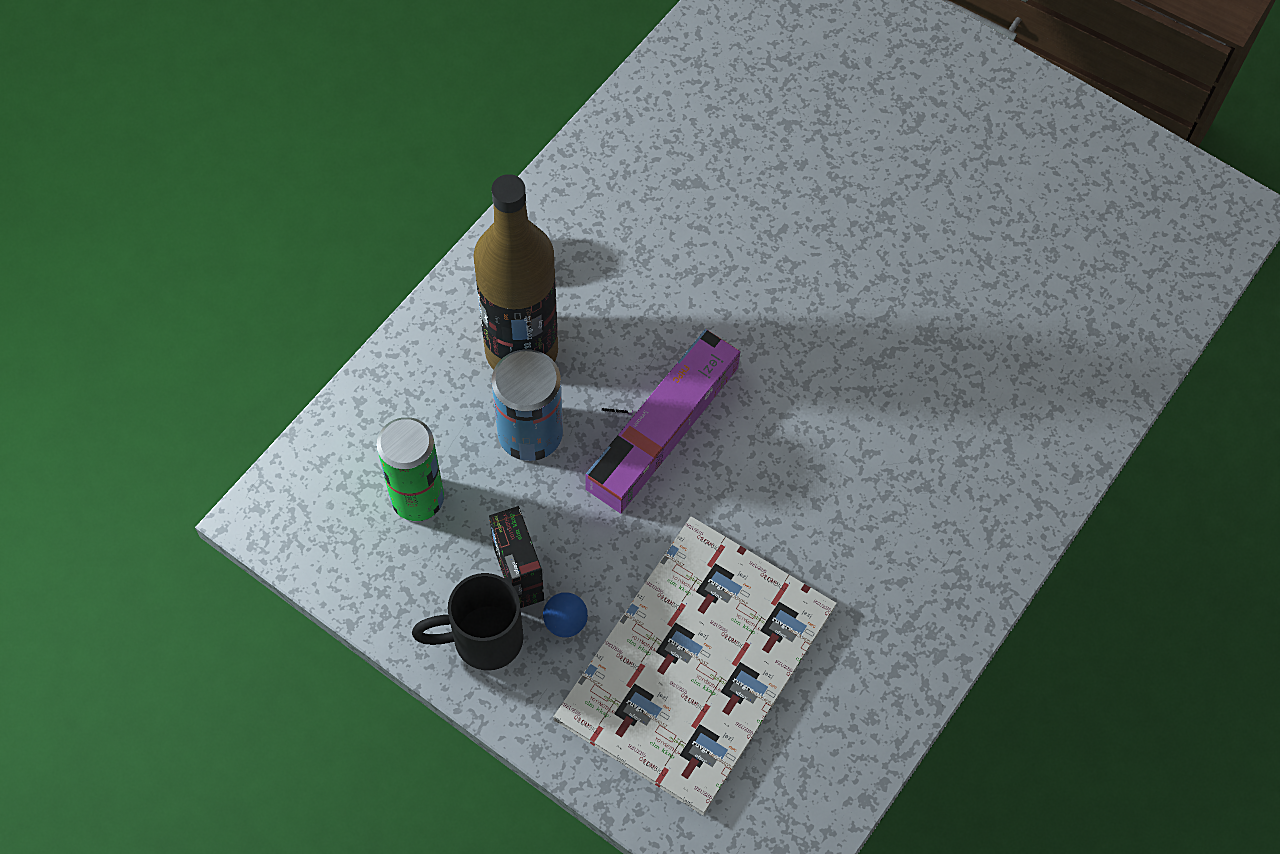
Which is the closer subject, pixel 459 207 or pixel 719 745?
pixel 719 745

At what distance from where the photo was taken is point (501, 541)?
1.724 meters

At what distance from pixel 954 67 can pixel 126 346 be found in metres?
1.234

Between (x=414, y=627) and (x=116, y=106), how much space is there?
1385 millimetres

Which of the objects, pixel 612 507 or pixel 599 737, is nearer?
pixel 599 737

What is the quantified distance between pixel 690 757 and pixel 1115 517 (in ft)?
3.352

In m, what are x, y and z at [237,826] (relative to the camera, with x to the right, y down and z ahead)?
(-0.504, 0.500, 2.311)

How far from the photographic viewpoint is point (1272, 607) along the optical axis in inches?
97.03

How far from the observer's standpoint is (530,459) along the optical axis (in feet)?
6.053

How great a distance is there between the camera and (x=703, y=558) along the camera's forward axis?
70.76 inches

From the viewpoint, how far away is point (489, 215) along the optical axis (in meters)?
1.977

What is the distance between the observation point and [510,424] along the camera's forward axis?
1781 millimetres

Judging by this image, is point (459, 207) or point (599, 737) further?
point (459, 207)

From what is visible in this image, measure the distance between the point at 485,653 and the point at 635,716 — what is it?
0.153 metres

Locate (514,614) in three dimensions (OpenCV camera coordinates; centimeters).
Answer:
(-12.0, 17.9, 176.3)

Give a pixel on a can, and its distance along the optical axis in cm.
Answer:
(411, 468), 170.6 cm

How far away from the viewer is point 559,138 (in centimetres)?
202.1

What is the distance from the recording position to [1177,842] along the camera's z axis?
7.630 feet

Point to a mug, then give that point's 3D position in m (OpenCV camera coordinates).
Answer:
(479, 618), at (-0.154, 0.184, 1.776)
